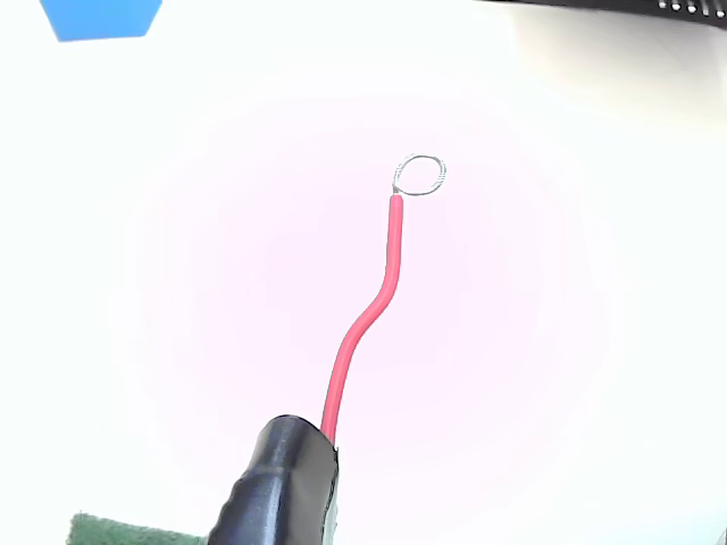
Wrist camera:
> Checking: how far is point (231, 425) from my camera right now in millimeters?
245 mm.
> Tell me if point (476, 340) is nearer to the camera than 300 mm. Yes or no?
Yes.
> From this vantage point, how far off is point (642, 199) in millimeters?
268 mm.
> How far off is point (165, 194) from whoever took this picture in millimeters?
286 mm.
